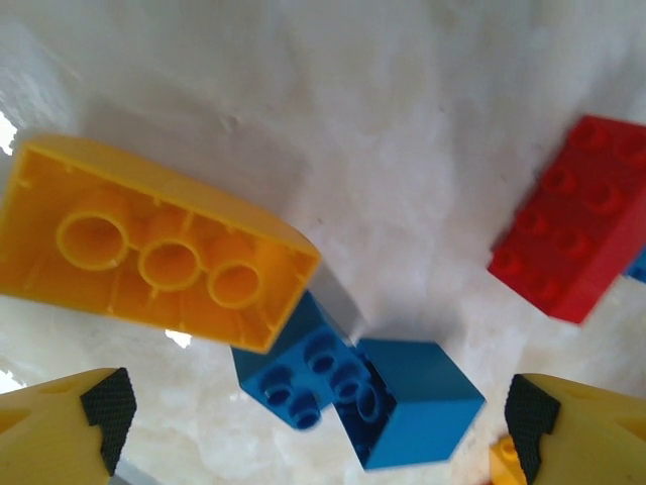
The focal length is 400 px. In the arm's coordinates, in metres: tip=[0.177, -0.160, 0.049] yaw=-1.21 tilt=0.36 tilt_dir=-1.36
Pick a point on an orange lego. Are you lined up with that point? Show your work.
Orange lego: pixel (108, 232)
Where the gripper would land: (290, 328)
Error right in the picture ~ -0.039 m
Error up in the picture ~ 0.036 m
Picture right, in the arm's axes = (cos(yaw), sin(yaw)) = (cos(-1.21), sin(-1.21)) = (0.353, -0.936)
Picture up, in the arm's axes = (-sin(yaw), cos(yaw)) = (0.936, 0.353)
Move = error right * picture right + error up * picture up = -0.039 * (0.353, -0.936) + 0.036 * (0.936, 0.353) = (0.020, 0.049) m
Goal = tip + move = (0.177, -0.160) + (0.020, 0.049) = (0.197, -0.111) m
Length of the move = sqrt(0.020**2 + 0.049**2) = 0.053 m
Lined up (within 0.02 m)? 0.053 >= 0.02, so no
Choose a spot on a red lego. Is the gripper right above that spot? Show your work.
Red lego: pixel (577, 232)
Where the gripper would land: (290, 328)
Error right in the picture ~ 0.091 m
Error up in the picture ~ 0.020 m
Picture right, in the arm's axes = (cos(yaw), sin(yaw)) = (cos(-1.21), sin(-1.21)) = (0.353, -0.936)
Picture up, in the arm's axes = (-sin(yaw), cos(yaw)) = (0.936, 0.353)
Move = error right * picture right + error up * picture up = 0.091 * (0.353, -0.936) + 0.020 * (0.936, 0.353) = (0.051, -0.078) m
Goal = tip + move = (0.177, -0.160) + (0.051, -0.078) = (0.228, -0.238) m
Length of the move = sqrt(0.051**2 + (-0.078)**2) = 0.093 m
Lined up (within 0.02 m)? 0.093 >= 0.02, so no
